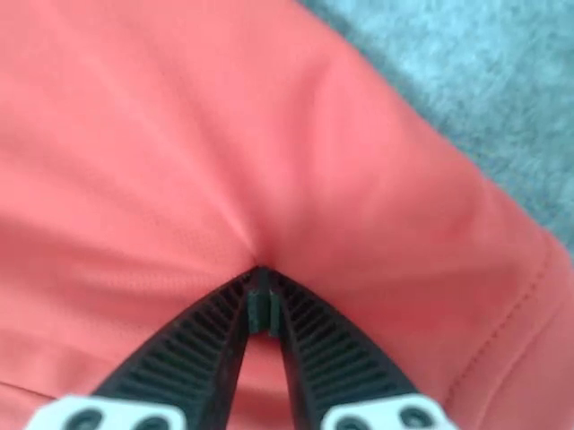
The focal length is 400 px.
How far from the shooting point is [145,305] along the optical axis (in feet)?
0.403

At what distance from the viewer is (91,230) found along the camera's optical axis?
113mm

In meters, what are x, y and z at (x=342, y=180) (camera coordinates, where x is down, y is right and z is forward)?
(-0.009, 0.012, 0.104)

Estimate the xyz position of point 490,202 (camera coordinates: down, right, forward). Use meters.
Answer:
(-0.003, 0.049, 0.103)

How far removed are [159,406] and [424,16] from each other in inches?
3.83

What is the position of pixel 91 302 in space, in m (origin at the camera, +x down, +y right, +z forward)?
(0.026, -0.062, 0.123)

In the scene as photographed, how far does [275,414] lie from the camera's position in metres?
0.132

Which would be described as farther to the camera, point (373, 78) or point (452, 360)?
point (452, 360)

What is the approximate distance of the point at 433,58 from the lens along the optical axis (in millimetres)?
94

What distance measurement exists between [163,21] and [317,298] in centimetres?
7.7

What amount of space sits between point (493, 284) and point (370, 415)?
0.058 meters

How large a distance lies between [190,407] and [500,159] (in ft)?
0.302

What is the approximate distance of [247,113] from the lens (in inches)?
3.91

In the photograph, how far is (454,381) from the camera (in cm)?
12.3

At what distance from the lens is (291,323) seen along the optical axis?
100mm

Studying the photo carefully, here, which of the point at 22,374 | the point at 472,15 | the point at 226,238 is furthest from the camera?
the point at 22,374

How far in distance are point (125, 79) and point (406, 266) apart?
0.086 metres

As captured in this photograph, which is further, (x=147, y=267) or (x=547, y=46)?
(x=147, y=267)

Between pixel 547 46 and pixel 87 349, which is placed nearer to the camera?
pixel 547 46

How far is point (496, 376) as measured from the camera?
0.121 meters

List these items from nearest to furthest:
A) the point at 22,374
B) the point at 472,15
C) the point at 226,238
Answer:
the point at 472,15
the point at 226,238
the point at 22,374

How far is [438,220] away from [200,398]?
2.78 inches

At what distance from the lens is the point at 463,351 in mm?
120
